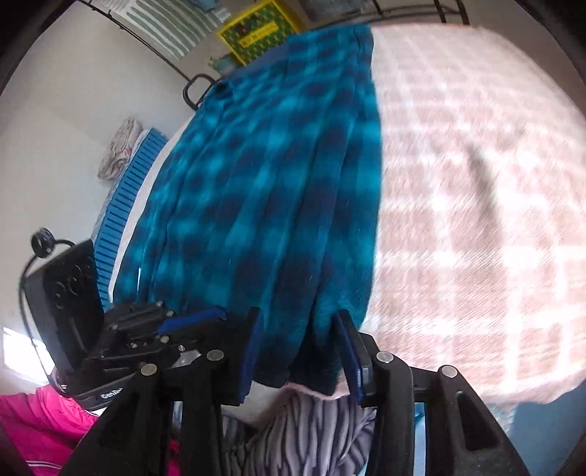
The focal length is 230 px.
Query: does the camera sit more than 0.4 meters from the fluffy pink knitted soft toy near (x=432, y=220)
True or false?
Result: No fluffy pink knitted soft toy in view, so I can't say.
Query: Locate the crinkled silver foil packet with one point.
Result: There isn't a crinkled silver foil packet in this view.
Query: So which is further, the surface at (x=234, y=283) or the surface at (x=277, y=357)?
Result: The more distant is the surface at (x=234, y=283).
Query: At which pixel can you see the bed, and how far away, in meters?
Result: (x=476, y=182), 0.117 meters
